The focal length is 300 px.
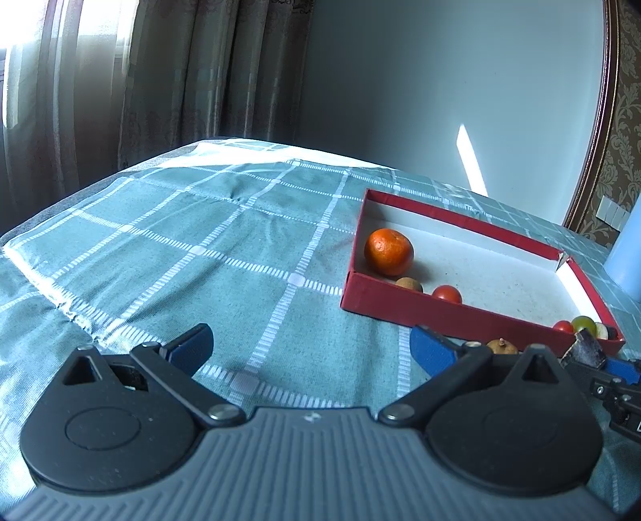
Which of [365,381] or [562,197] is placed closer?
[365,381]

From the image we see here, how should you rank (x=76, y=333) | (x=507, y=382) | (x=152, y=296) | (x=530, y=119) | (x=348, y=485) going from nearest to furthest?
(x=348, y=485)
(x=507, y=382)
(x=76, y=333)
(x=152, y=296)
(x=530, y=119)

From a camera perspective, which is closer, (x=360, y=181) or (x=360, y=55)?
(x=360, y=181)

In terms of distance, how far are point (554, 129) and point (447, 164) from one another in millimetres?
497

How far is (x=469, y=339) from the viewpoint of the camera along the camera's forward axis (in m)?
0.202

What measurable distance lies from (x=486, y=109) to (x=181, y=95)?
1.068m

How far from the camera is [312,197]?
395 millimetres

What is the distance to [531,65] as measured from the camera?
2.398 feet

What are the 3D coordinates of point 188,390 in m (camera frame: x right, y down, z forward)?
(-0.032, 0.035, 0.067)

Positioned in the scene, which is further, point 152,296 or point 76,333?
point 152,296

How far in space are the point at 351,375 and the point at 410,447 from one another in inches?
4.91

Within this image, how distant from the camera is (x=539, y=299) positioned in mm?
273

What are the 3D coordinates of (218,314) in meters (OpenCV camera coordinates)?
(-0.063, 0.040, 0.193)

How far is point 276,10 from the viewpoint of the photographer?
2.884ft

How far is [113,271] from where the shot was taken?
202 mm

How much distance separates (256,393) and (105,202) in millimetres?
304

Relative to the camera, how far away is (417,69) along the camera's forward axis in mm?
965

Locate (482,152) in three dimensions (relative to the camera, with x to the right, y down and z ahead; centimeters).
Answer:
(66.3, -39.6, 98.1)

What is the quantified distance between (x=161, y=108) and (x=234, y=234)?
0.698 meters

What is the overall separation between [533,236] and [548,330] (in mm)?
369

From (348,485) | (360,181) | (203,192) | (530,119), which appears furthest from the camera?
(530,119)

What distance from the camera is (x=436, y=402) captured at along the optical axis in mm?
63

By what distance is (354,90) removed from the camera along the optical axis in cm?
111.4
